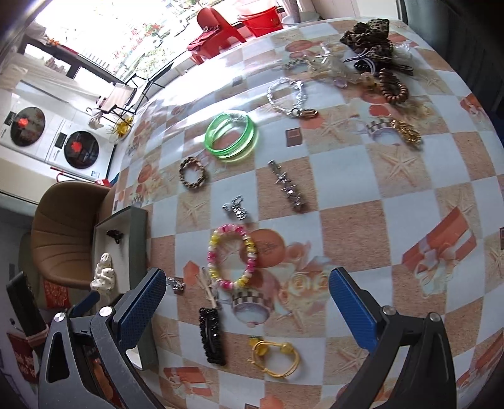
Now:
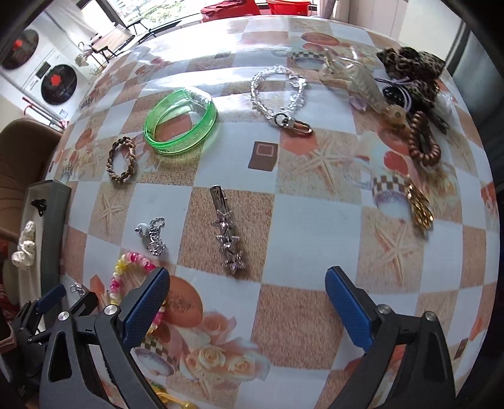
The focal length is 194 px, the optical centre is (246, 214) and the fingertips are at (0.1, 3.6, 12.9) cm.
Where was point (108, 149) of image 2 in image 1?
[176, 170]
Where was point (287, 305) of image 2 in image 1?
[341, 220]
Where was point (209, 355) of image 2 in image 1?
[297, 282]
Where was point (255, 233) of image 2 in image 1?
[305, 181]
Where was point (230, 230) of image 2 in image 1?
[289, 183]
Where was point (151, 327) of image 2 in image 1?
[247, 275]
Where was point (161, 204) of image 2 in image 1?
[236, 188]
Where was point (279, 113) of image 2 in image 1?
[293, 108]
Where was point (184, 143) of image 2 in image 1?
[239, 146]
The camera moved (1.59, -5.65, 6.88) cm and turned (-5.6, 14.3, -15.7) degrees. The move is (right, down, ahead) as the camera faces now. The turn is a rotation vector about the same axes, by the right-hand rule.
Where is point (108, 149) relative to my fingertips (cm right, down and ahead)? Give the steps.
In image 1: (176, 170)
Lens distortion: too large to triangulate
Depth by eye ~ 19.1 cm
Right of the camera ~ -17.7 cm
Down from the camera ~ -8.4 cm
From the fingertips = (right, down, depth) - fingertips = (-17.7, -8.4, 19.1) - (0.1, 3.6, 12.9) = (-17.8, -12.0, 6.2) cm
Between the fingers? no
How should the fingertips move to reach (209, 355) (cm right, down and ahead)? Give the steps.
In image 1: (297, 282)
Lens distortion: too large to triangulate
Depth by eye ~ 12.0 cm
Right of the camera ~ -2.9 cm
Down from the camera ~ 11.0 cm
From the fingertips = (right, down, depth) - fingertips = (-2.9, 11.0, 12.0) - (0.1, 3.6, 12.9) = (-3.0, 7.4, -0.9) cm
Between the fingers? no
